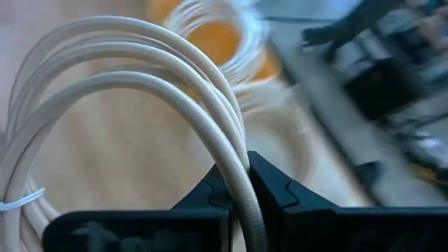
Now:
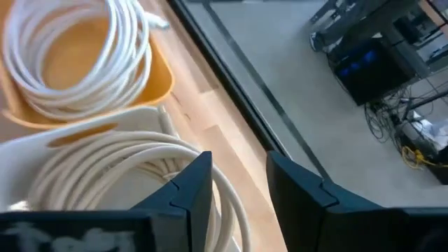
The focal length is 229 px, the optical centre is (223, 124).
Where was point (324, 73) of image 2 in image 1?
[334, 89]
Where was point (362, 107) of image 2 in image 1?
[371, 122]
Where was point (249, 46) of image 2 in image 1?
hidden
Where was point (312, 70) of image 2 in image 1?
[323, 86]
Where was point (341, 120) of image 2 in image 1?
[350, 134]
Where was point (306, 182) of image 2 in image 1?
on the gripper
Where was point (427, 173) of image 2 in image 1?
[434, 190]
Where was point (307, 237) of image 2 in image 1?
on the gripper
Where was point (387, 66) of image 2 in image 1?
[394, 85]
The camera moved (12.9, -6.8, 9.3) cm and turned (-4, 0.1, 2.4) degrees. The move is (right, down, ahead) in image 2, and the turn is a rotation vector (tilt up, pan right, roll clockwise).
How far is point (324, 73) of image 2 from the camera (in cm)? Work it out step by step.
In image 1: (334, 89)
Lens distortion: small
Without the rotation = (334, 89) rotated by (4, -0.1, -2.4) degrees = (333, 68)
Parallax in x = 333 - 324 = 9 px, too small to triangulate
Estimated depth ≈ 224.6 cm
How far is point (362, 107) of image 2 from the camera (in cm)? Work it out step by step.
In image 1: (371, 122)
Lens distortion: small
Without the rotation = (371, 122) rotated by (4, -0.1, -2.4) degrees = (370, 100)
Parallax in x = 370 - 362 = 8 px, too small to triangulate
Estimated depth ≈ 227.2 cm
